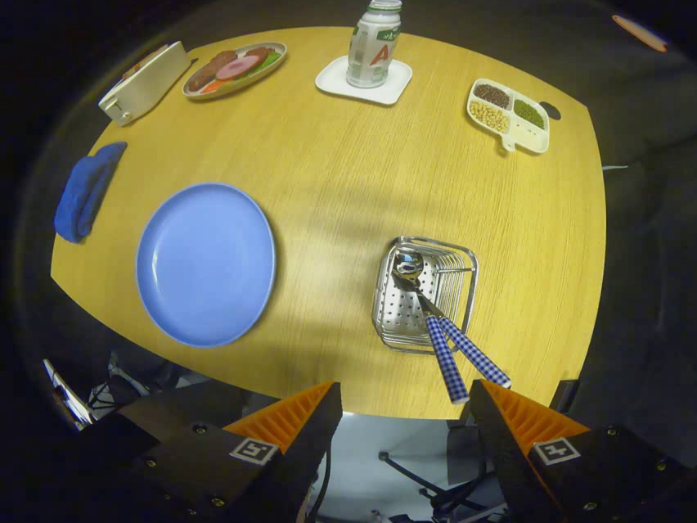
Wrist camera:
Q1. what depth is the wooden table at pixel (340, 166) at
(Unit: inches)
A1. 12.4

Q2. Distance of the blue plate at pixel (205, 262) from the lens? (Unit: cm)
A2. 30.1

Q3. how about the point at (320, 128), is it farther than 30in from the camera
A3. No.

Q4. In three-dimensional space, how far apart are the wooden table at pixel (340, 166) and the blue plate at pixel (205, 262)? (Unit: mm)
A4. 218

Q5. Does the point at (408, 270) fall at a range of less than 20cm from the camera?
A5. No.

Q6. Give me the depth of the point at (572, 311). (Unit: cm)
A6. 28.4

